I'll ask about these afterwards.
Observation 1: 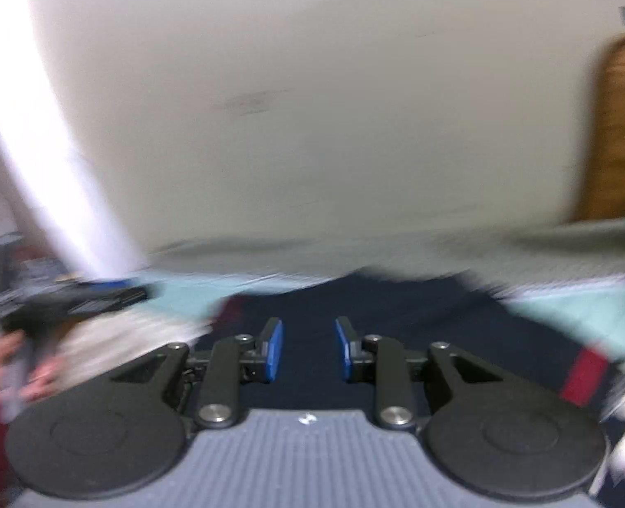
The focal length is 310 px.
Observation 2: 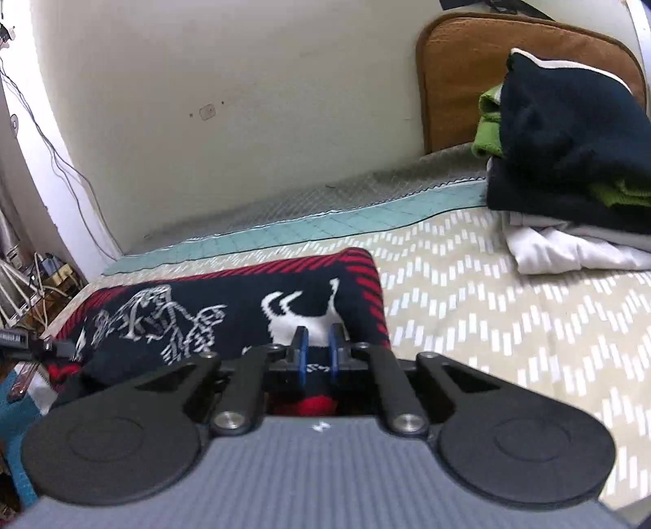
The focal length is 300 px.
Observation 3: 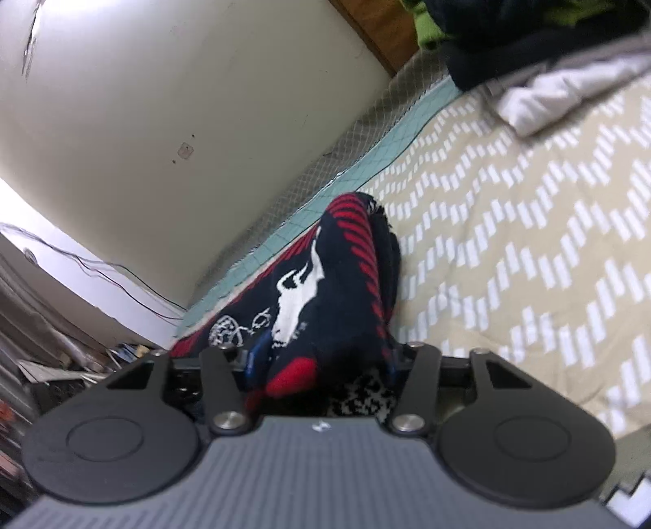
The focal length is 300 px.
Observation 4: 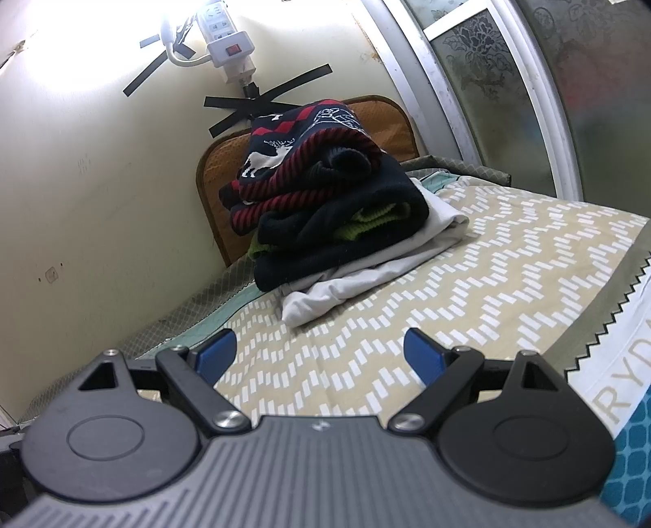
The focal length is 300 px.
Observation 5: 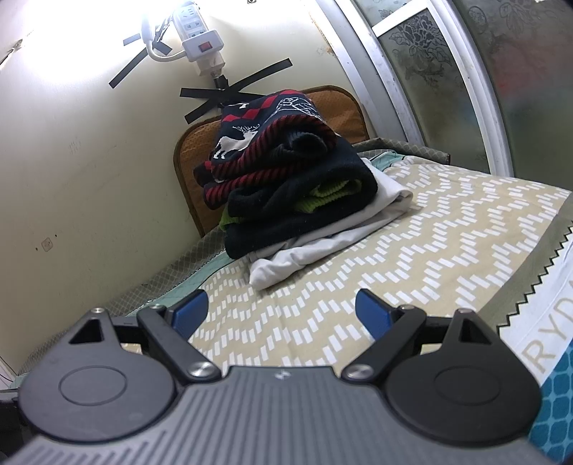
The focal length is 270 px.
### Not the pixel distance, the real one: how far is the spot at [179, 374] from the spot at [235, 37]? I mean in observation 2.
approximately 0.385 m

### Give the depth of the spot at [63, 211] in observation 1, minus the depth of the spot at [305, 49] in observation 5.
0.128 m

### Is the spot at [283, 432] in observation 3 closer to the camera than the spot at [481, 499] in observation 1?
no

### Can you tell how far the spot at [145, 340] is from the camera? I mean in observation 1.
approximately 0.356 m

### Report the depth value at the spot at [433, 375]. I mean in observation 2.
approximately 0.080 m

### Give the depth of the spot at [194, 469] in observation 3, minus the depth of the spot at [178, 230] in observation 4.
-0.317 m

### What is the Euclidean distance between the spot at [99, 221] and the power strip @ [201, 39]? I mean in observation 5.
approximately 0.318 m

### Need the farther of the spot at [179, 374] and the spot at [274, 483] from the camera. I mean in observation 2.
the spot at [179, 374]

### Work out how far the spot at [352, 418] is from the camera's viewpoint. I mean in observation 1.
approximately 0.060 m

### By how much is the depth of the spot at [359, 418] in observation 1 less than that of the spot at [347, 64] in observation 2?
0.218 m

